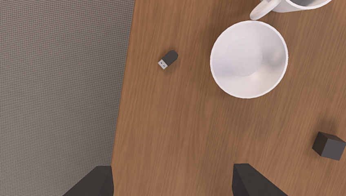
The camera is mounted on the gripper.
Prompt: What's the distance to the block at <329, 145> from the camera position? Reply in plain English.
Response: Roughly 46.7 centimetres from the viewpoint.

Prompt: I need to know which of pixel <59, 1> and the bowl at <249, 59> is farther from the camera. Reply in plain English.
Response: That would be pixel <59, 1>.

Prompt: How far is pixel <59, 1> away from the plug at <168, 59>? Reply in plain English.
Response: ~104.7 centimetres

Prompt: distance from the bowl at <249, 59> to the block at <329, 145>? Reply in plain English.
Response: I get 19.1 centimetres.

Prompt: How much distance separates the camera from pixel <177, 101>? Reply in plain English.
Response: 48.5 centimetres or so.

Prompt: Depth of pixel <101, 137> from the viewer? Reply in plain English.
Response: Looks like 145.3 centimetres.

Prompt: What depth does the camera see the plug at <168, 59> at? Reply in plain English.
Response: Its depth is about 45.9 centimetres.

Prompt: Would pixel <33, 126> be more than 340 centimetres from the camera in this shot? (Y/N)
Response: N

